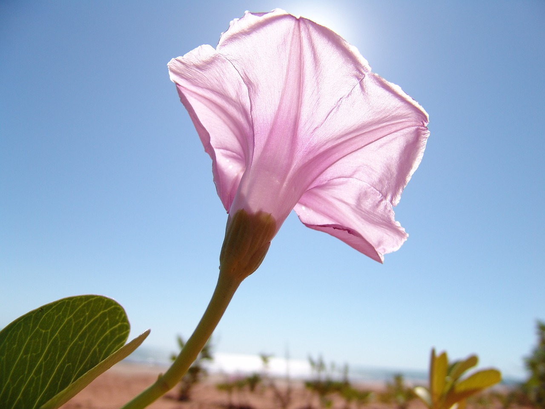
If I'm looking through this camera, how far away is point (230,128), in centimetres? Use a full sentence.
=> The depth of point (230,128) is 10.3cm.
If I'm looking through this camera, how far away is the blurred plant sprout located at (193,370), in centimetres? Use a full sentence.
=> The depth of the blurred plant sprout located at (193,370) is 80.8cm.
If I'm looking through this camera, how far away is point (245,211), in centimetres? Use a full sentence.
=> The depth of point (245,211) is 9.2cm.
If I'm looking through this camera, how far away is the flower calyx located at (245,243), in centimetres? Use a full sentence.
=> The depth of the flower calyx located at (245,243) is 8.9cm.
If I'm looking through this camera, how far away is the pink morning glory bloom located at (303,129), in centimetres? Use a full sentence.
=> The depth of the pink morning glory bloom located at (303,129) is 10.0cm.
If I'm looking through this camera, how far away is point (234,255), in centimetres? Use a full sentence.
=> The depth of point (234,255) is 8.7cm.
